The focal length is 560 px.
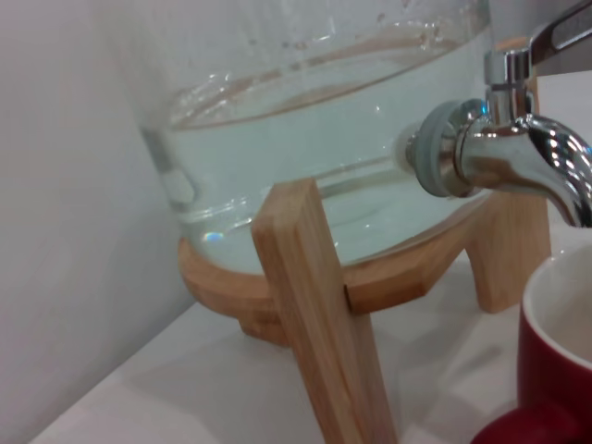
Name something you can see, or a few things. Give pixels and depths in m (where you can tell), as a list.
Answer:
- faucet [518,156]: 0.173 m
- red cup [560,343]

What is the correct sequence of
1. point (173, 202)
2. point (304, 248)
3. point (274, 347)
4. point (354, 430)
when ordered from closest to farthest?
point (304, 248)
point (354, 430)
point (173, 202)
point (274, 347)

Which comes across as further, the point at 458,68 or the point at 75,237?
the point at 75,237

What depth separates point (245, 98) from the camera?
0.611 feet

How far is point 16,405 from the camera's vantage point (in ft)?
1.101

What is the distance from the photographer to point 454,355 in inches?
11.70

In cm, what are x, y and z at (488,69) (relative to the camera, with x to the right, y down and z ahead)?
(5.9, -4.6, 17.0)

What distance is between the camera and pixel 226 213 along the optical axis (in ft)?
0.688

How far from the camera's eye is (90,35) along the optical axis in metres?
0.353

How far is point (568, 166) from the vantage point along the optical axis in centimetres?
16.7

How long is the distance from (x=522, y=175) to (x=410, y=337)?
16.7 centimetres

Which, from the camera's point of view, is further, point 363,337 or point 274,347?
point 274,347

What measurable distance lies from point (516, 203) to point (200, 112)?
0.176 m

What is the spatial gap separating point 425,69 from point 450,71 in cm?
1.1

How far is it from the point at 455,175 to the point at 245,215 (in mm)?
74

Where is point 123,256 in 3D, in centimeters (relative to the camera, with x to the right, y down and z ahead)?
(-11.3, 2.2, 38.5)

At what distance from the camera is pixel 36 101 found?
1.081 feet

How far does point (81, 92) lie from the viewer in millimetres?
351
